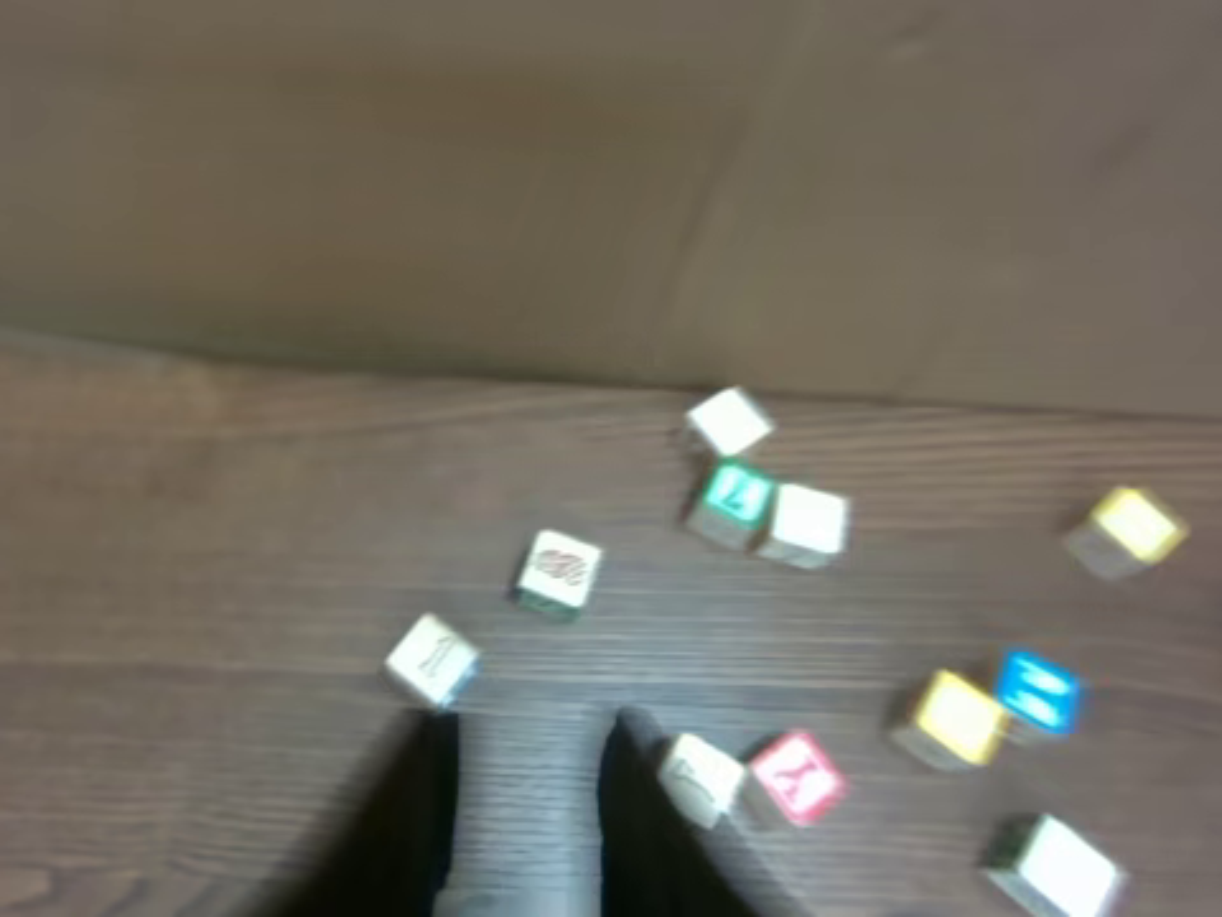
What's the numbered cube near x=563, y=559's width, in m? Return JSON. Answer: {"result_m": 0.030}
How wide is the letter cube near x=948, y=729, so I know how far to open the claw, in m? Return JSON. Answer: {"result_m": 0.038}
